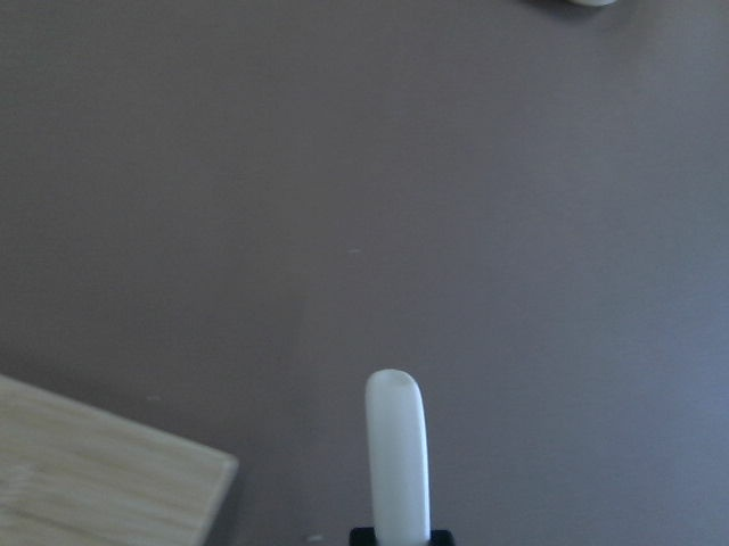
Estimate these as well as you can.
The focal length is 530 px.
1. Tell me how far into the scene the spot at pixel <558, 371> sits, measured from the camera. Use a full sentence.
The spot at pixel <558, 371> sits 26.7 centimeters from the camera.
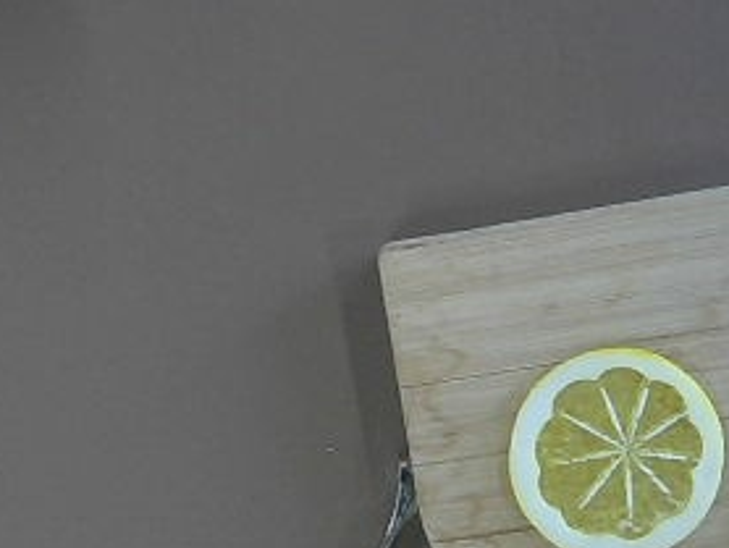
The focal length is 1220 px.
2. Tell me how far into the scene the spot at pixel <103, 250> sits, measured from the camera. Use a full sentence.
The spot at pixel <103, 250> sits 35.8 centimeters from the camera.
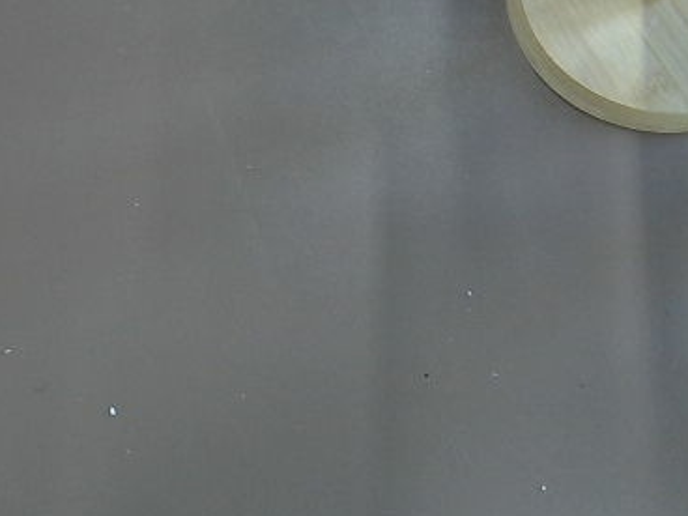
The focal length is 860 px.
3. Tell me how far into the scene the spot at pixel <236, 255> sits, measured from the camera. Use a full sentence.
The spot at pixel <236, 255> sits 41.8 centimeters from the camera.
